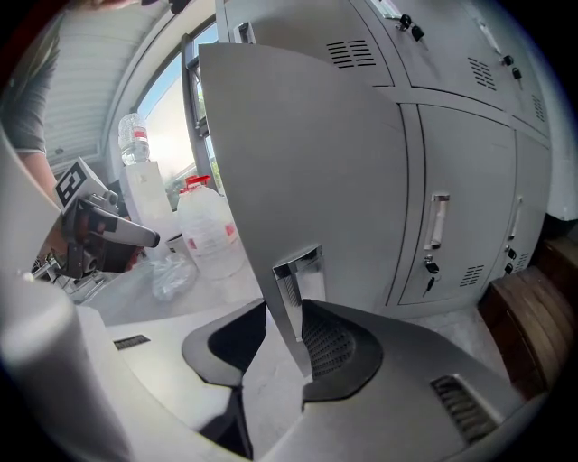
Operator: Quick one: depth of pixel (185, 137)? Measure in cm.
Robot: The range from the camera to pixel (185, 137) is 104.9 cm.
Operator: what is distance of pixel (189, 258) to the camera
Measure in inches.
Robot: Seen from the camera, pixel (189, 258) lies at a depth of 28.9 in.
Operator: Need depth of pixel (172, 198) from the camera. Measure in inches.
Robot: Seen from the camera, pixel (172, 198) lies at a depth of 59.5 in.
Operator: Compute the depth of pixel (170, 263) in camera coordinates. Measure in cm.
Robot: The distance between the lens and pixel (170, 263) is 63.6 cm.
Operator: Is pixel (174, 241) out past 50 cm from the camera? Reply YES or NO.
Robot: YES.
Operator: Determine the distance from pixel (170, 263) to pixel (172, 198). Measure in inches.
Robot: Pixel (170, 263) and pixel (172, 198) are 55.0 in apart.
